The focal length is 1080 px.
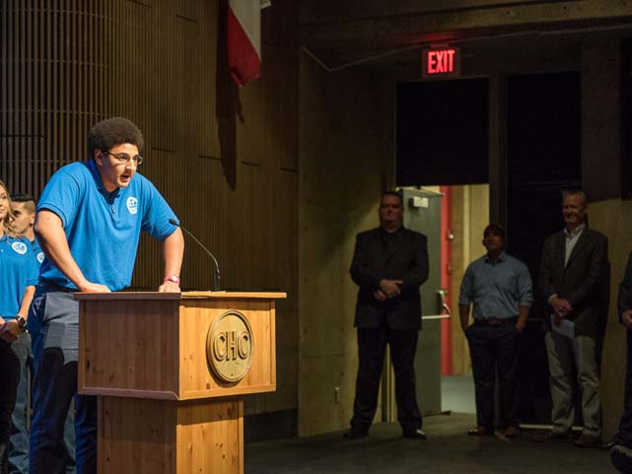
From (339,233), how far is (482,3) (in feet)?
7.05

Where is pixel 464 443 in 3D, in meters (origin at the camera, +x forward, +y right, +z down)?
(7.41, 1.02, 1.42)

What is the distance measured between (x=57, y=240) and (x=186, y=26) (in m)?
3.63

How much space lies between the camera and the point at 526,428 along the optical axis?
8285 mm

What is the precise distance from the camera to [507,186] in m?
8.54

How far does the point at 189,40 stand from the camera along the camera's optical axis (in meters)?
6.98

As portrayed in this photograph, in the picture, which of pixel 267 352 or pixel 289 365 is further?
pixel 289 365

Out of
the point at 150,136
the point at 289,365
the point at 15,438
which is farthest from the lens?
the point at 289,365

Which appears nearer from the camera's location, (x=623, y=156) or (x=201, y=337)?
(x=201, y=337)

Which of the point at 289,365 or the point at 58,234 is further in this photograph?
the point at 289,365

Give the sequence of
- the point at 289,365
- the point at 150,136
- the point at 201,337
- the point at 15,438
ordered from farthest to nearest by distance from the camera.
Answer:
the point at 289,365 > the point at 150,136 > the point at 15,438 > the point at 201,337

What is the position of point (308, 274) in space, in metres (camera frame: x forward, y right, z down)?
(8.02, -0.06, 0.28)

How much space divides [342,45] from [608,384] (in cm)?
309

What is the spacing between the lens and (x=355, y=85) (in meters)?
8.63

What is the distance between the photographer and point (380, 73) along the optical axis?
29.2 ft

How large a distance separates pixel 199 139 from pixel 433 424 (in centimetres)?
314

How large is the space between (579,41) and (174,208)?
125 inches

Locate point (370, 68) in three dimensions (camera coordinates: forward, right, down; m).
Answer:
(8.75, 0.44, -1.37)

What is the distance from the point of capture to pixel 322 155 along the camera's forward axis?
8204mm

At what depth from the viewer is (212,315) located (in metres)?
3.55

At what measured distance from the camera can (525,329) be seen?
839 centimetres

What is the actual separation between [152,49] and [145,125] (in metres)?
0.49

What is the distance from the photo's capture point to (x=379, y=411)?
8824 mm
